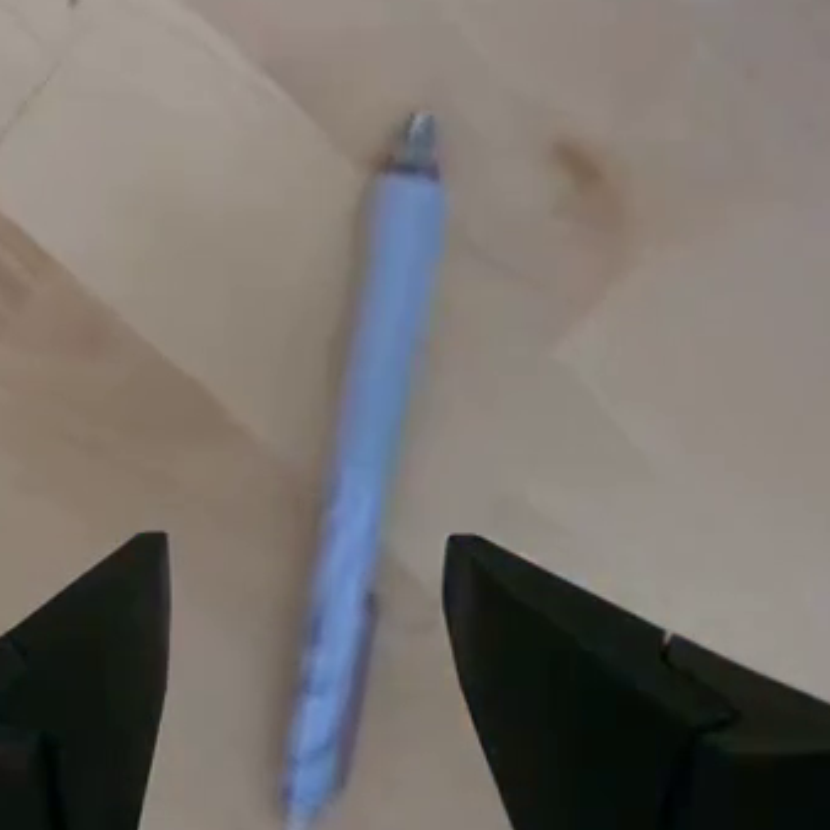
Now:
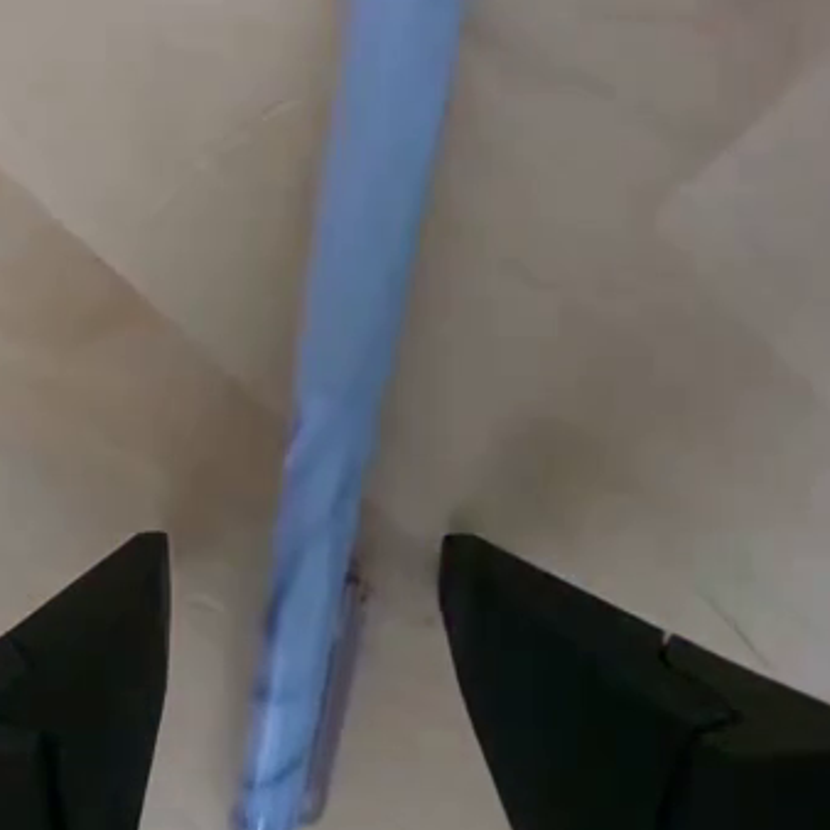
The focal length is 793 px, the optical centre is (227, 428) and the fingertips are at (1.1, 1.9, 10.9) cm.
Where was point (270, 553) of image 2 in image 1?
[315, 581]
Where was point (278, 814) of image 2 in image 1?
[315, 783]
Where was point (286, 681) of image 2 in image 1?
[324, 677]
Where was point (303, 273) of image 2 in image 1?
[339, 397]
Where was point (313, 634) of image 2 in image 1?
[344, 641]
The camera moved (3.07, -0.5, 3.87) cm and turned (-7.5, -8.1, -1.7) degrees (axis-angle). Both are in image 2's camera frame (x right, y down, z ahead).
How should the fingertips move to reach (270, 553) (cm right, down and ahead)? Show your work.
Same point in image 1: (315, 581)
Lens distortion: small
Without the rotation = (315, 581) rotated by (7.5, 8.1, 1.7) degrees = (426, 482)
Disparity in x = 426 - 270 = 156 px
Pixels from centre = 426 - 227 = 199 px
Depth = (focal length * move right - pixels from centre * move ahead) / disparity = (793 * 3.07 - 199 * 3.87) / 156 = (2434.51 - 770.13) / 156 = 1664.38 / 156 = 10.7 cm
Right of the camera = (x - centre x) * depth / focal length = (270 - 227) * 10.7 / 793 = 0.6 cm
Down from the camera = (y - centre y) * depth / focal length = (553 - 428) * 10.7 / 793 = 1.7 cm
From the fingertips = (right, down, depth) - fingertips = (0.6, 1.7, 10.7) - (1.1, 1.9, 10.9) = (-0.5, -0.2, -0.2) cm
If I closed now, would that point be between the fingertips? yes
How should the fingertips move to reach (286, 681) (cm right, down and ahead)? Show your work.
Same point in image 1: (324, 677)
Lens distortion: small
Without the rotation = (324, 677) rotated by (7.5, 8.1, 1.7) degrees = (430, 576)
Disparity in x = 430 - 286 = 144 px
Pixels from centre = 430 - 227 = 203 px
Depth = (focal length * move right - pixels from centre * move ahead) / disparity = (793 * 3.07 - 203 * 3.87) / 144 = (2434.51 - 785.61) / 144 = 1648.9 / 144 = 11.5 cm
Right of the camera = (x - centre x) * depth / focal length = (286 - 227) * 11.5 / 793 = 0.9 cm
Down from the camera = (y - centre y) * depth / focal length = (681 - 428) * 11.5 / 793 = 3.7 cm
From the fingertips = (right, down, depth) - fingertips = (0.9, 3.7, 11.5) - (1.1, 1.9, 10.9) = (-0.2, 1.8, 0.6) cm
If I closed now, would that point be between the fingertips? no
